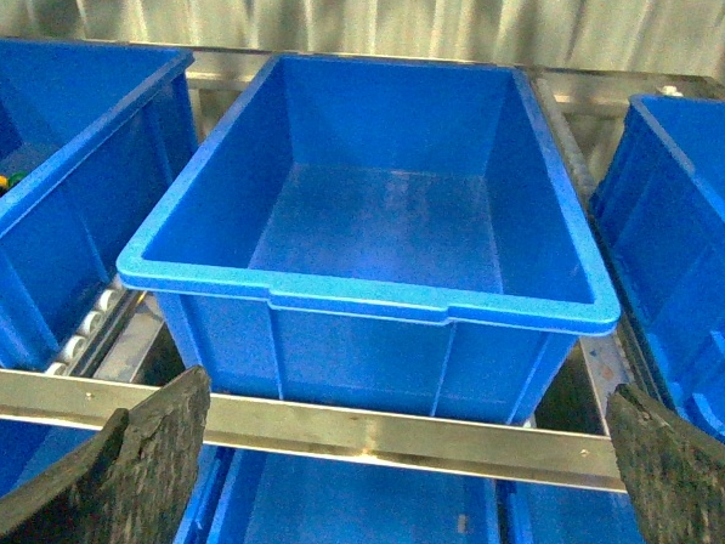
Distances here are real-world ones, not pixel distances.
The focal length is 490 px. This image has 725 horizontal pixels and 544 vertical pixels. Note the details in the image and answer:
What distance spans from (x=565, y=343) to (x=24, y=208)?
1.463ft

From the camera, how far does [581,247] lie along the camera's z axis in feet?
1.208

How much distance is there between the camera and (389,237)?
0.648m

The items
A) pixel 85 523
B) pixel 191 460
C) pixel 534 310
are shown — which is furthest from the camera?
pixel 534 310

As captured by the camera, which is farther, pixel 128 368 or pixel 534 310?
pixel 128 368

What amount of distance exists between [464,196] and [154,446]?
0.694m

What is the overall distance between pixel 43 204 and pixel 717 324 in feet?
1.947

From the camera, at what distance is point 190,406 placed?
8.9 centimetres

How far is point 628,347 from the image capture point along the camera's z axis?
461mm

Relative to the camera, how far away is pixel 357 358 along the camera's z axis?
376 millimetres

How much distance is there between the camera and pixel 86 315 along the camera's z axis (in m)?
0.500

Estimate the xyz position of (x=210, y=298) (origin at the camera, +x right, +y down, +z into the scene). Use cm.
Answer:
(-10.9, 1.9, 34.7)

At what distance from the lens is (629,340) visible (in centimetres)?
47.0

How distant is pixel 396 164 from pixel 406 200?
9.4 cm

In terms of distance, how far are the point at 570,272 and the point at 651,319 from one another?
0.668ft

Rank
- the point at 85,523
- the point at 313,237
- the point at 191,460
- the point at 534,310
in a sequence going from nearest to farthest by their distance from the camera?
the point at 85,523 → the point at 191,460 → the point at 534,310 → the point at 313,237

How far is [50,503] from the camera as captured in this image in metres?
0.062

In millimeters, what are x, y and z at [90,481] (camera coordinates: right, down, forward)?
(-38, 29, 67)

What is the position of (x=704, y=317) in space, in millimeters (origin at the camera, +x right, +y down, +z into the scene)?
(303, 40, 425)

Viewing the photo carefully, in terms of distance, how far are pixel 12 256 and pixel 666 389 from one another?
581mm

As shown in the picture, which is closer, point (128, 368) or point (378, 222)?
point (128, 368)

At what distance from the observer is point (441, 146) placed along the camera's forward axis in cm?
75.6
